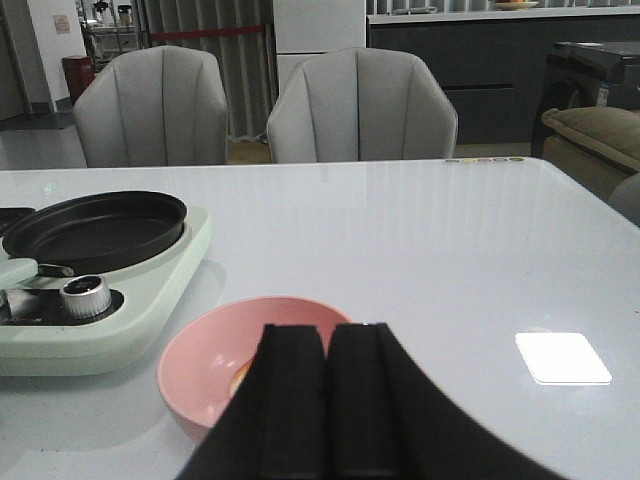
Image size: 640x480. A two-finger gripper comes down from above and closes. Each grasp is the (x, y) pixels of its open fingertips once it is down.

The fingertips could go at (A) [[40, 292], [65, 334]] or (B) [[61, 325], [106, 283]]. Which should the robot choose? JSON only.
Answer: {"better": "B", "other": "slips"}

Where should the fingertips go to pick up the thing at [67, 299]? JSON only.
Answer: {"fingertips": [[48, 313], [125, 292]]}

